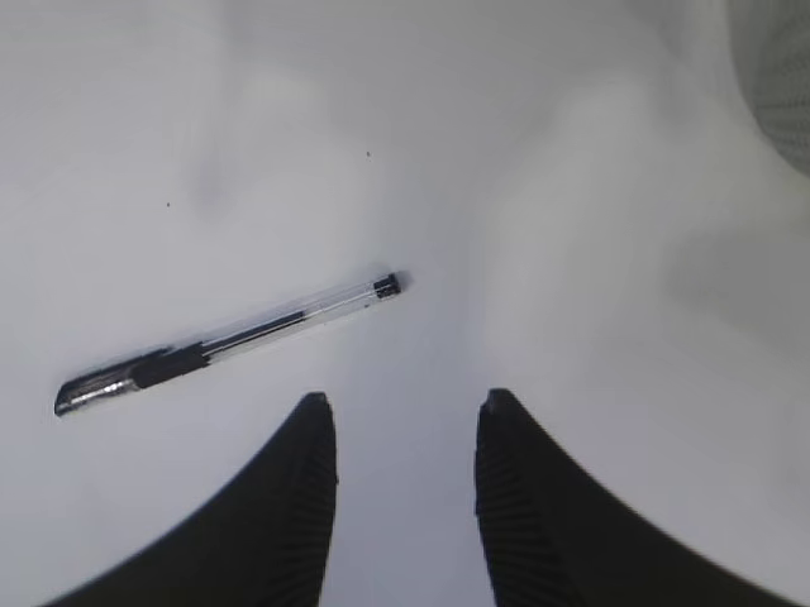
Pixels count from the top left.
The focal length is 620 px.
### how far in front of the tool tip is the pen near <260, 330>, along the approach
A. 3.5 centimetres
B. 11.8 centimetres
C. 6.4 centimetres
B

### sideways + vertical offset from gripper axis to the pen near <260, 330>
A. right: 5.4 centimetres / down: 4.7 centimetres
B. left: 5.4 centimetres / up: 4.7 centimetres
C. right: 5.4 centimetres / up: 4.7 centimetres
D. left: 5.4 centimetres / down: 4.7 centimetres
D

